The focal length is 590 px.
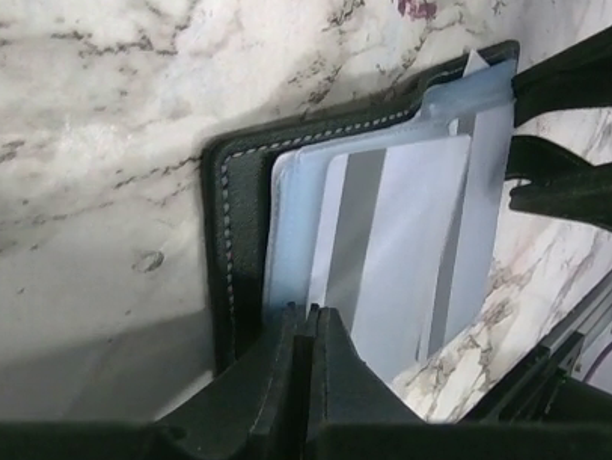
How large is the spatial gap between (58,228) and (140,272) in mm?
21

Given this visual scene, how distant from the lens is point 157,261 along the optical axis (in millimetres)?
121

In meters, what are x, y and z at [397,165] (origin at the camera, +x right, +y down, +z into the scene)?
(0.024, -0.017, 0.157)

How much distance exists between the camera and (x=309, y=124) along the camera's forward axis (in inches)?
5.35

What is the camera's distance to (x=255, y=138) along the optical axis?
0.12 m

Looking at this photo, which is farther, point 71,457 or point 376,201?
point 376,201

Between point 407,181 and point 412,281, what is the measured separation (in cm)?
3.5

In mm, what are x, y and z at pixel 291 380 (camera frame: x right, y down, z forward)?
(-2, 24, 95)

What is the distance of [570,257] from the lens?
1.413 feet

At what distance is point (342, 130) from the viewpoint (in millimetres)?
145

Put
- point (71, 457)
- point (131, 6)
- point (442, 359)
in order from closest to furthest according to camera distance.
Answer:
point (71, 457), point (131, 6), point (442, 359)

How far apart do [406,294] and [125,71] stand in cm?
11.2

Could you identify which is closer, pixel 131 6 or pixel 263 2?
pixel 131 6

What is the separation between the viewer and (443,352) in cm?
27.3

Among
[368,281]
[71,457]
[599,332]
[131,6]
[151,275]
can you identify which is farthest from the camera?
[599,332]

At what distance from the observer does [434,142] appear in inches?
6.54

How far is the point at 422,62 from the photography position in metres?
0.18

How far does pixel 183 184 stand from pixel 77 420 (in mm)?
51

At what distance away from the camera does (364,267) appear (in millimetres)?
161

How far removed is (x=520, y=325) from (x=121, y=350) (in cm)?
31.2

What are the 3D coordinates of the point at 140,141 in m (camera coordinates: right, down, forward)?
(-0.030, -0.016, 0.109)

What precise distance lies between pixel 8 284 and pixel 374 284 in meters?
0.10

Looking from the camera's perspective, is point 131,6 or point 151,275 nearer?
point 131,6
